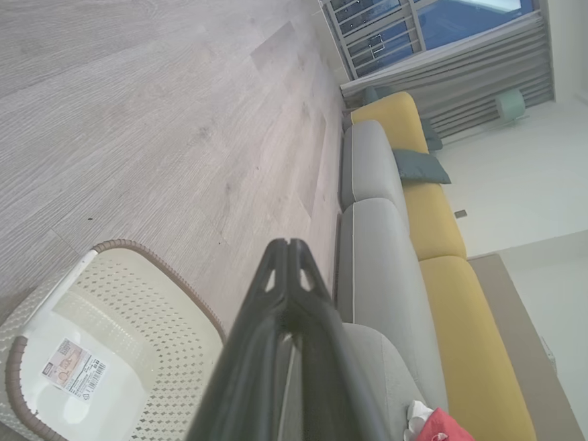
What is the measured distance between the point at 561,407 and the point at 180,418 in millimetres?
1963

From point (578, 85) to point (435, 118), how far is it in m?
1.623

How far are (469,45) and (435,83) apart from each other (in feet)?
1.651

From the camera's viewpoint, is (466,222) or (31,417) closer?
(31,417)

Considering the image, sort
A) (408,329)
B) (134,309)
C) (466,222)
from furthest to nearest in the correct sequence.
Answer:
1. (466,222)
2. (408,329)
3. (134,309)

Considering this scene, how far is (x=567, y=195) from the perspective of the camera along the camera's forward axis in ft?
8.750

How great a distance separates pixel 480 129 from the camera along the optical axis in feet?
13.093

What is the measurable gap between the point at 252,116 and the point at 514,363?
6.414 ft

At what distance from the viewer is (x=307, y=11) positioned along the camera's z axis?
3.355m

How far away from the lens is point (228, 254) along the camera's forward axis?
35.75 inches

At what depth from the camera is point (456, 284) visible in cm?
203.2

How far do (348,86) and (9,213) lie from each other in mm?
3886

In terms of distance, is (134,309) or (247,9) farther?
(247,9)

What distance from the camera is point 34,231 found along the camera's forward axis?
0.484 m

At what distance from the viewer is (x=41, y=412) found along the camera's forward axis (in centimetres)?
42.0

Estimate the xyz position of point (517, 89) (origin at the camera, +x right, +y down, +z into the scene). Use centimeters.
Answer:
(256.2, -150.6, 364.4)

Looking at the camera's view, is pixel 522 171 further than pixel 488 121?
No

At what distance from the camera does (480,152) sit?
3647 mm

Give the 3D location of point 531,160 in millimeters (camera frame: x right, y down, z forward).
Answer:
(2357, -601, 3185)

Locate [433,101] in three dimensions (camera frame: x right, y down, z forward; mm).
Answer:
(1680, -1449, 3899)

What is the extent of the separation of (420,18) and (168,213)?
13.600 ft

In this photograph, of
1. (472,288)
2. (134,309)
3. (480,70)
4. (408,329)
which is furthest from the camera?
(480,70)

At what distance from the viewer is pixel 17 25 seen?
533 millimetres
